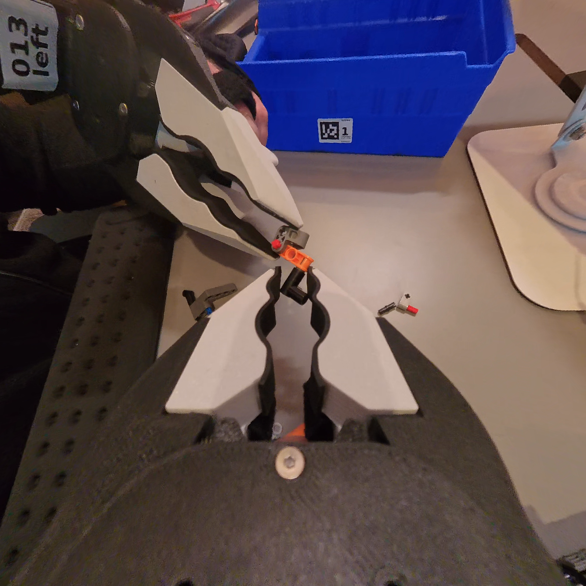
Give me the range from the camera to the spot at (534,402). In inches, please. Answer: 7.2 inches
What's the length of the vector from the spot at (474,103) to the spot at (517,144) (inches)? Answer: 3.9 inches
Between the spot at (217,390) and the spot at (534,402), how far is it (inches)? Answer: 9.4 inches
Is the distance from the camera to the spot at (474,103) greater than the distance to the spot at (217,390)? Answer: yes
